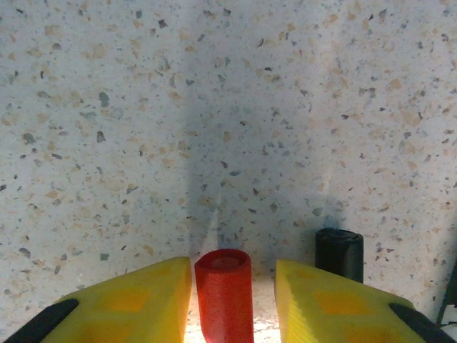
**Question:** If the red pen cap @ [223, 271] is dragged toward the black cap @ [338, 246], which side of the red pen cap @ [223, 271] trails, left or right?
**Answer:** left

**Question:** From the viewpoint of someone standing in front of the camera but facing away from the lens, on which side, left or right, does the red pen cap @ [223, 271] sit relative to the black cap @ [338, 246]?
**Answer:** left

